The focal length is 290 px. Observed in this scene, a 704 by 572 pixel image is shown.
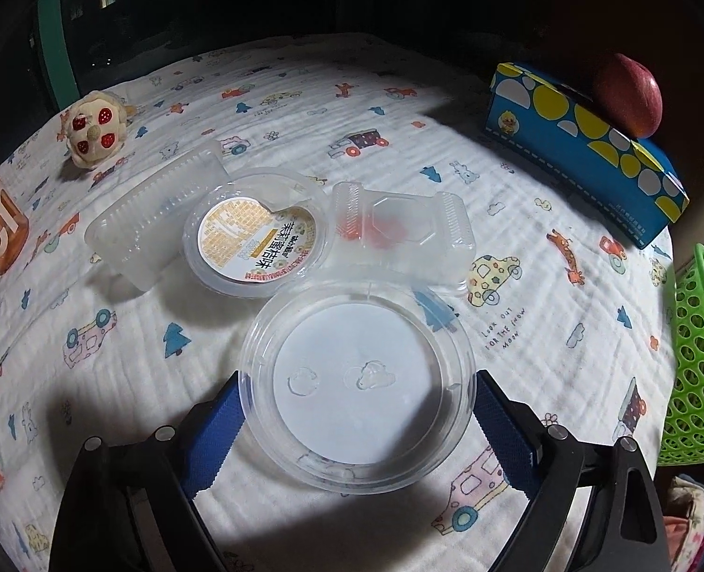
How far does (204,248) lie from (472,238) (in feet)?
0.418

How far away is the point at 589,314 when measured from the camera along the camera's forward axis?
0.142m

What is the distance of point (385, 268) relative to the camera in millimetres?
153

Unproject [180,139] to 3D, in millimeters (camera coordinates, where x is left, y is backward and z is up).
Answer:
(169, -222, 145)

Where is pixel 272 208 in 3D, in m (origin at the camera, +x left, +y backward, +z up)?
(0.042, -0.144, 0.041)

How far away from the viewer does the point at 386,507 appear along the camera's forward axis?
0.093 m

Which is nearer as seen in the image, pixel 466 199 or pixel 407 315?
pixel 407 315

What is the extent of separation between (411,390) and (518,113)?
0.264 metres

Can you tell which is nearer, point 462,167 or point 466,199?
point 466,199

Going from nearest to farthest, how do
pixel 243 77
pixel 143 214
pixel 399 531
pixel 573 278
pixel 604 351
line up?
pixel 399 531 → pixel 143 214 → pixel 604 351 → pixel 573 278 → pixel 243 77

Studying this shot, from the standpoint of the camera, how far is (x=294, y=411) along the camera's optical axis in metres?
0.113

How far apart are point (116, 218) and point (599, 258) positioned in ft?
1.040

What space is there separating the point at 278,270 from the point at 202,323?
2.06 inches

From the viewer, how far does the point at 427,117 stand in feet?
0.837

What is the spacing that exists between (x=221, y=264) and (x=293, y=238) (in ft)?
0.118

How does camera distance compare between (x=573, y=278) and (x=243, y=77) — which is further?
(x=243, y=77)

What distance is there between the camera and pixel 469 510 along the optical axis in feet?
0.295

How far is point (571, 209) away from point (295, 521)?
0.297 m

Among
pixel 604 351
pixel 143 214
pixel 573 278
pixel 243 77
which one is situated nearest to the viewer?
pixel 143 214

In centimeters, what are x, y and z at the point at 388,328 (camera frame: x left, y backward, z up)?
(-1.7, -13.5, -2.0)

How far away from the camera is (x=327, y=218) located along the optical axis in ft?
0.430

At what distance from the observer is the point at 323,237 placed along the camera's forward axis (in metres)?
0.125

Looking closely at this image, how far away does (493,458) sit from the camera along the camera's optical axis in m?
0.103
